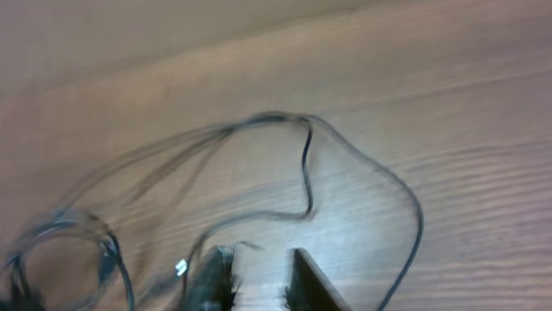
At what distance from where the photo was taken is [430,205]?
0.37 m

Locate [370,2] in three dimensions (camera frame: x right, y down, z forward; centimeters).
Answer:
(14.4, -23.3, 47.9)

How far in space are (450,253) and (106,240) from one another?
423 mm

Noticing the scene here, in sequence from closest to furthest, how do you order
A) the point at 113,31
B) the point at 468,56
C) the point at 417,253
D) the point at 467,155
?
the point at 417,253 < the point at 467,155 < the point at 468,56 < the point at 113,31

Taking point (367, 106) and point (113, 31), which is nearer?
point (367, 106)

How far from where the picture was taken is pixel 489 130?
0.38 metres

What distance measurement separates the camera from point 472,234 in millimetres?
350

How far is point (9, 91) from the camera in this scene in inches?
21.98

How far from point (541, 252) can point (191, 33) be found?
1.732 ft

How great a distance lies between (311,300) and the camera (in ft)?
0.23

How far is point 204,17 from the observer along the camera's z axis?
469 millimetres

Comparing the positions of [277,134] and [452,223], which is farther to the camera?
[277,134]

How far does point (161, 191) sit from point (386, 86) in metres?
0.34

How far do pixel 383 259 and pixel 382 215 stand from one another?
0.05 m

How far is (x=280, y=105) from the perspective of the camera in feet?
1.46

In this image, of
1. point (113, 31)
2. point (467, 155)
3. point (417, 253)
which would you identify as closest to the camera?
point (417, 253)

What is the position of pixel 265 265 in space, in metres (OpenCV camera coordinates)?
(-0.013, 0.129, 0.376)

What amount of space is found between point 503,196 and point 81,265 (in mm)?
525

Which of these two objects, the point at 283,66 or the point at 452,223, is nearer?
the point at 452,223

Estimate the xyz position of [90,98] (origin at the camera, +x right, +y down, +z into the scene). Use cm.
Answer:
(-31.1, -9.6, 51.6)

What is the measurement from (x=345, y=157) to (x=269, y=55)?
19.9cm

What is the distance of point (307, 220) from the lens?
1.264 feet

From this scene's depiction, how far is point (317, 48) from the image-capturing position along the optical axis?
1.536ft
